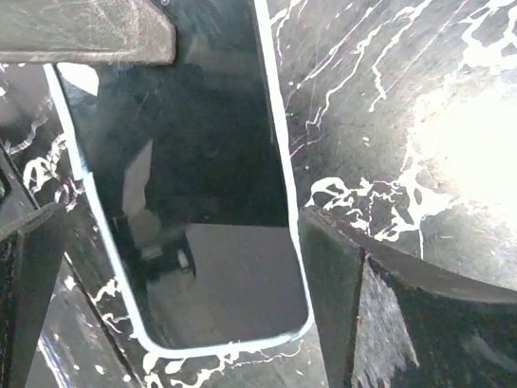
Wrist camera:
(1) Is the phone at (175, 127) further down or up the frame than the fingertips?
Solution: up
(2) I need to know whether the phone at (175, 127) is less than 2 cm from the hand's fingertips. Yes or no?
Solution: no
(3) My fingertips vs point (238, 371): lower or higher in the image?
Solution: higher
